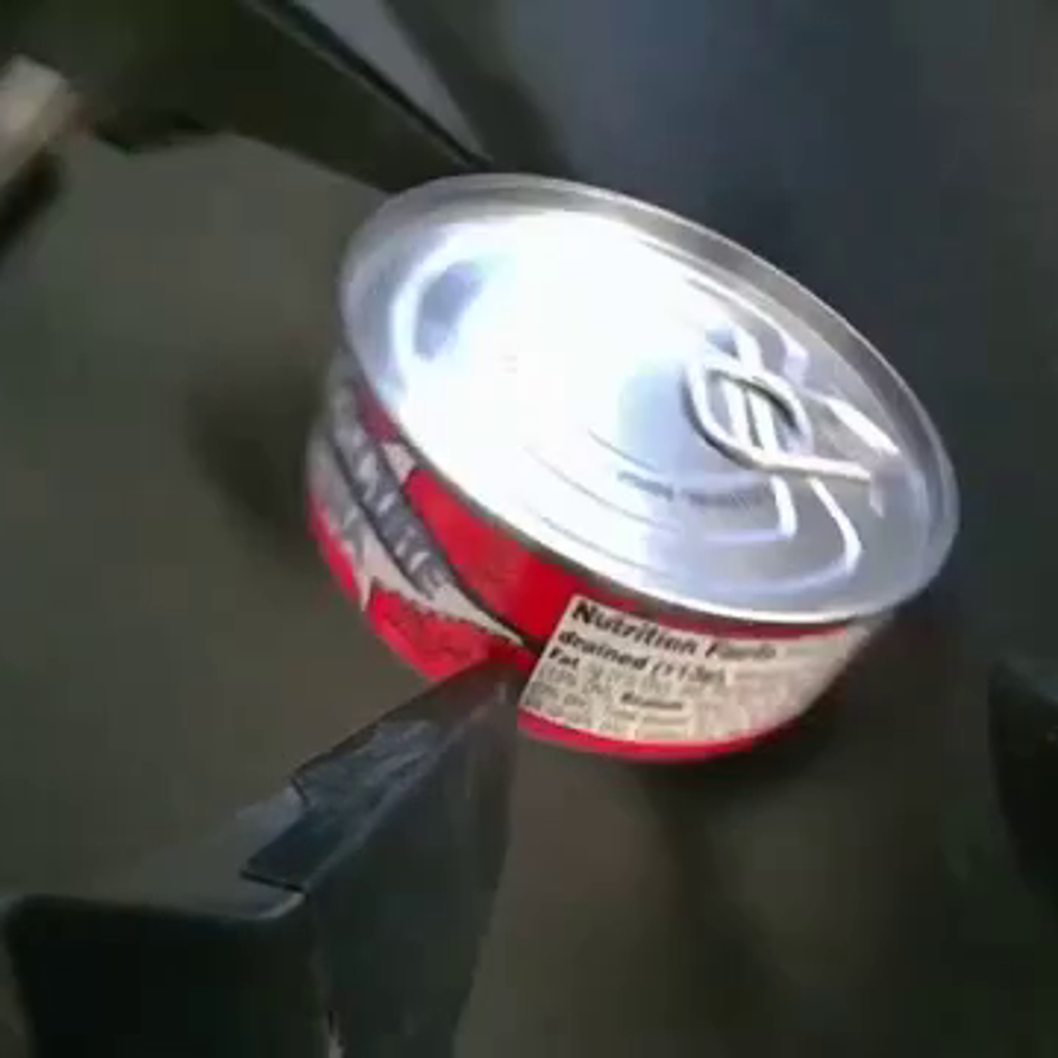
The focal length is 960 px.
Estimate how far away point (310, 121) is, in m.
0.140
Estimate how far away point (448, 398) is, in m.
0.116
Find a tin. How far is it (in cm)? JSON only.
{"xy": [633, 468], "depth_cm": 12.0}
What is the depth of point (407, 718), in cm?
8.7
